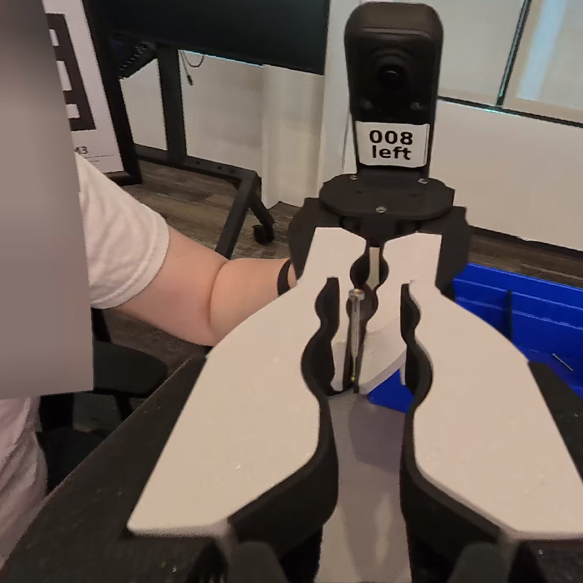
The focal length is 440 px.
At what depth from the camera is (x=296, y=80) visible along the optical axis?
103.38 inches

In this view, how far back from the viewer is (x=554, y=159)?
2.425 metres

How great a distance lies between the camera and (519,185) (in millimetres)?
2568

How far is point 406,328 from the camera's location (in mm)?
114

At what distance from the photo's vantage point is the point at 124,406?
42.74 inches

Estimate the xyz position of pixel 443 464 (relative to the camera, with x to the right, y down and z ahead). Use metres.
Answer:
(0.025, 0.028, 0.066)

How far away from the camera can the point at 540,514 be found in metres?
0.056

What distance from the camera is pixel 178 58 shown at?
1.832 m

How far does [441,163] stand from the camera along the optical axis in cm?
271.7

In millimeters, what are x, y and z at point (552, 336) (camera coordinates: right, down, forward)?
(353, 60, 530)
